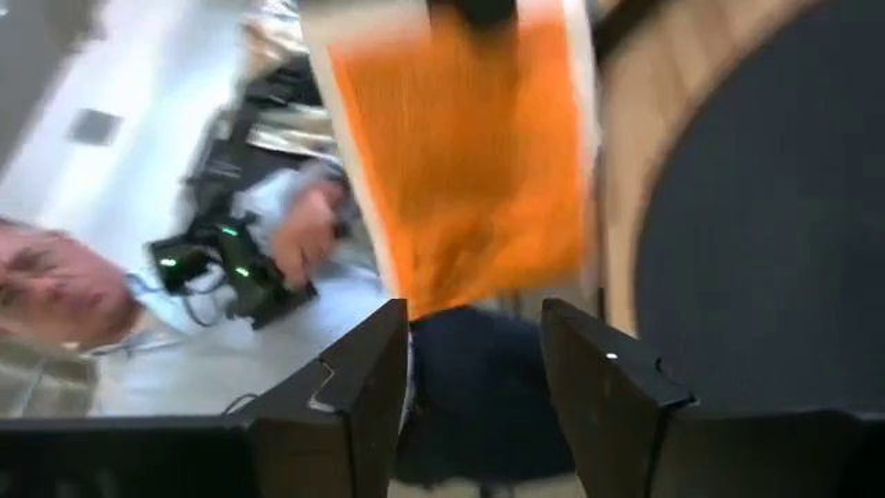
Measured in the wrist cam image, the orange paper sachet seen at x=459, y=98's vertical distance from the end effector's aim line is 51 millimetres up.
Only counting the approach direction, the black disc seen at x=761, y=257 is forward of the fingertip plane by 212 millimetres.
Horizontally, the black disc seen at x=761, y=257 is offset from the gripper to the right.
In the pointing direction, the distance still to close between the jaws and the orange paper sachet seen at x=459, y=98 is 12 millimetres.
The left-right offset of the orange paper sachet seen at x=459, y=98 with respect to the end effector is 6 millimetres left.
